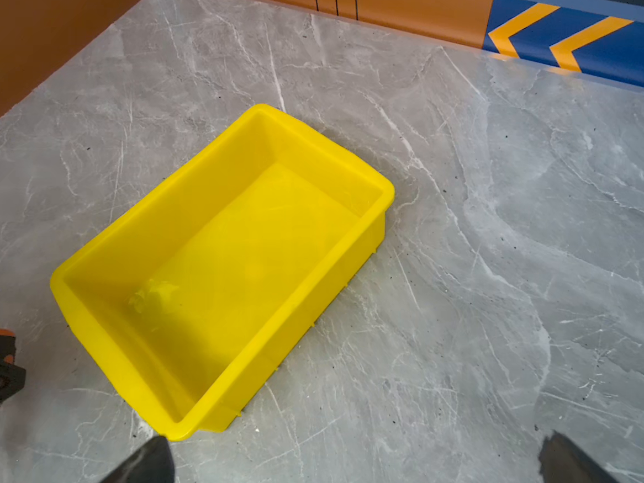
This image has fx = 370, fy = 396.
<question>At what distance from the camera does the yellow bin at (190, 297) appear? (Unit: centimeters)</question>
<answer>36.0 cm</answer>
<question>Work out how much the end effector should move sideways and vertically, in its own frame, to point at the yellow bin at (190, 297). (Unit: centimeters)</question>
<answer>15.8 cm to the left, 12.0 cm down</answer>
